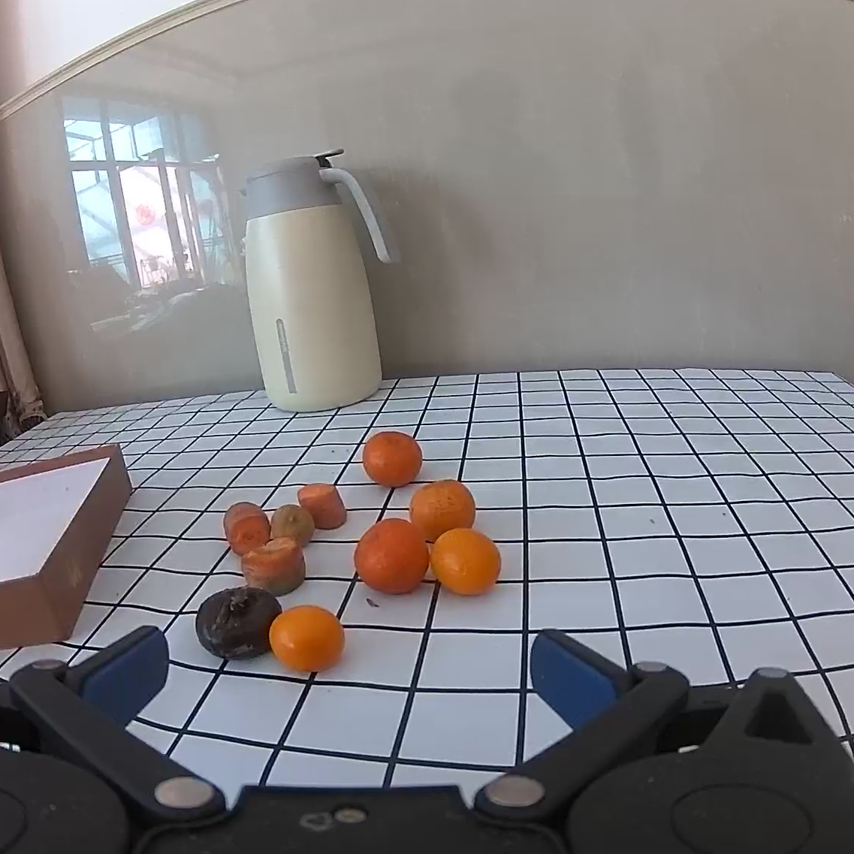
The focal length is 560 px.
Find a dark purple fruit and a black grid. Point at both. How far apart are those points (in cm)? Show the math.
Dark purple fruit: pixel (233, 619), depth ≈ 25.6 cm
Black grid: pixel (717, 523), depth ≈ 29.4 cm
Offset in the image plane ≈ 28.4 cm
Depth offset = 29.4 - 25.6 = 3.8 cm
Total distance = √(offset in the image plane² + depth offset²) = √(28.4² + 3.8²) = 28.7 cm
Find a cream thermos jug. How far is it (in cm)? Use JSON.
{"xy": [309, 290], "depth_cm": 53.7}
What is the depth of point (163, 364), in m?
0.771
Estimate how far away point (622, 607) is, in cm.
25.0
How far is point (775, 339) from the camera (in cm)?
52.6
